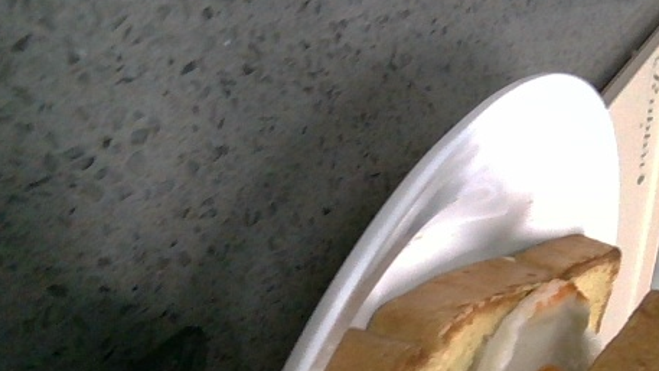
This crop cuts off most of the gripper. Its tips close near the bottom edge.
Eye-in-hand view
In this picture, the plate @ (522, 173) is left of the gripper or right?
right
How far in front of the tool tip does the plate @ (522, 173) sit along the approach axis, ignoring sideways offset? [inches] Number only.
2.9
